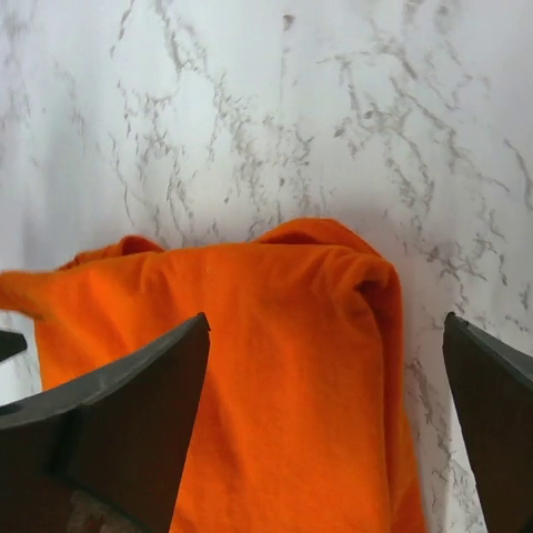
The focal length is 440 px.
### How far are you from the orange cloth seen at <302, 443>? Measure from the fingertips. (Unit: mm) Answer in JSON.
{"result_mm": 56}

